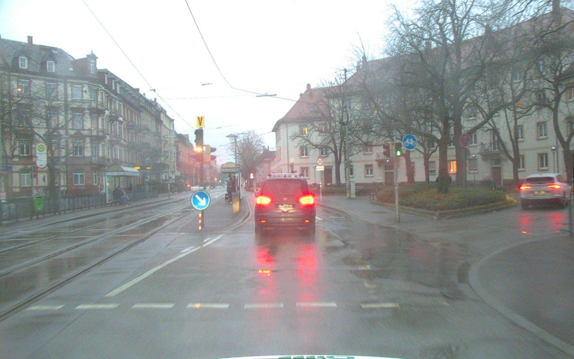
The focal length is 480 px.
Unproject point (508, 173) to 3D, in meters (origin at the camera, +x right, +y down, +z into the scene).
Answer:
(23.80, -0.28, 53.05)

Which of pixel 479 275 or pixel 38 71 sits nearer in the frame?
pixel 479 275

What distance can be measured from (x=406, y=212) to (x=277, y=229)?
10.3m

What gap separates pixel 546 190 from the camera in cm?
2165

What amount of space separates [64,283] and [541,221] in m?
14.3

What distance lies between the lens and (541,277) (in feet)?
23.8

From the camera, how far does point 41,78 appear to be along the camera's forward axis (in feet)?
208

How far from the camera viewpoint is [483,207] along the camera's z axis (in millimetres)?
22275

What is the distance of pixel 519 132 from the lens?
51702mm

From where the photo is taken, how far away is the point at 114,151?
7729 cm

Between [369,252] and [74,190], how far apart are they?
208 ft

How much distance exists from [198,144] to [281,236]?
470cm

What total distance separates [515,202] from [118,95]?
222ft

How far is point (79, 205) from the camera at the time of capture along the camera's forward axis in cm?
2922

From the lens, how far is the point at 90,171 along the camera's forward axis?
2626 inches

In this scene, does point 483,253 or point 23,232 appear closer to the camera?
point 483,253

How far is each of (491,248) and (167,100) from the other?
36.7 feet

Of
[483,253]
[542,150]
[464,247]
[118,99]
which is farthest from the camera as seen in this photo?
[118,99]

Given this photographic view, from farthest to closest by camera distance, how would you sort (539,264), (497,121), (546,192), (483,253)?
(497,121), (546,192), (483,253), (539,264)

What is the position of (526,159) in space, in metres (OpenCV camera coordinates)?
(24.70, -1.68, 50.70)

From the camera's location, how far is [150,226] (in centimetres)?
1548

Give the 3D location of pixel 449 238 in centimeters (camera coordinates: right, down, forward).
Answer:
(404, 151, 1238)
